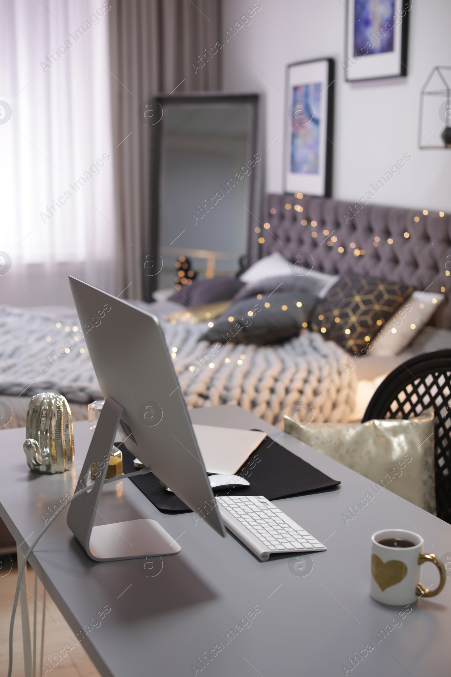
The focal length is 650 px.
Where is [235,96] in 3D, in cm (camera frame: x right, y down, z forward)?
(7, -162, 436)

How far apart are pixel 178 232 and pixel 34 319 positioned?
64.1 inches

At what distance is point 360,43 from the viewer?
3330 millimetres

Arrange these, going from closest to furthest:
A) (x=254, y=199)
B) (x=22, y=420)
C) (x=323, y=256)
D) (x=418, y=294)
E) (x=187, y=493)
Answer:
(x=187, y=493) → (x=22, y=420) → (x=418, y=294) → (x=323, y=256) → (x=254, y=199)

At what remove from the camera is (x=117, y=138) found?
15.2ft

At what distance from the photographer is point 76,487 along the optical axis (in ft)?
3.68

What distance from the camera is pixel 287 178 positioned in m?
4.11

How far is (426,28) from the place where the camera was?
2.93 metres

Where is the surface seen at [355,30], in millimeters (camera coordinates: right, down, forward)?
(668, -1582, 3346)

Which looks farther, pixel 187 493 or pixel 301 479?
pixel 301 479

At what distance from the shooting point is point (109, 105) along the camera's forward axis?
4523 millimetres

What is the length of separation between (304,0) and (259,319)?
2087 millimetres

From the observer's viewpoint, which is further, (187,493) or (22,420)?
(22,420)

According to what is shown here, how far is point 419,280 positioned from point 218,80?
8.84ft

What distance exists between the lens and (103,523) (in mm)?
1138

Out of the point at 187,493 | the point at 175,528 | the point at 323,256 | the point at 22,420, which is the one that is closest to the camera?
the point at 187,493

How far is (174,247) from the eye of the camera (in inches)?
183

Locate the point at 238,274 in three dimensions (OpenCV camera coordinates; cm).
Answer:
(9, -44, 446)

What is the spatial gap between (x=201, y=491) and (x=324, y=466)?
1.77 feet

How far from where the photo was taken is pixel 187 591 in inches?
37.0

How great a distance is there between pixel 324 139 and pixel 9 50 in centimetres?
212

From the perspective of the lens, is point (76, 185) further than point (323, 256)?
Yes

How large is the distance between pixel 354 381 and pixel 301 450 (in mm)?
1147
